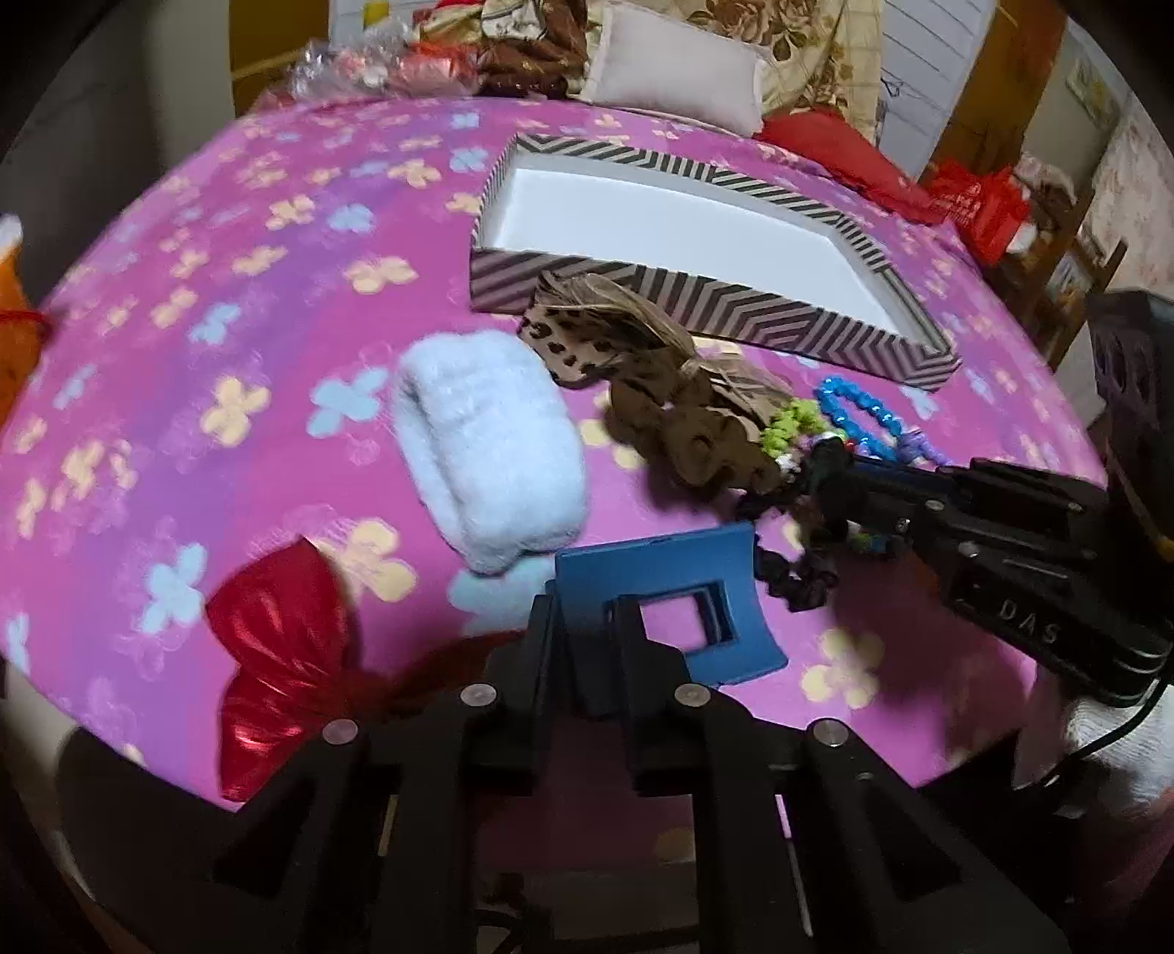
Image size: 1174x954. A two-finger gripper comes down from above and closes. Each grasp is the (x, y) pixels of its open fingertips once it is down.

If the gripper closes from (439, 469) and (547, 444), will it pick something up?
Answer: No

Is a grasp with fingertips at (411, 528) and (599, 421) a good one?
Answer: Yes

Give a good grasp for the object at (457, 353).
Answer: [[398, 491], [588, 426]]

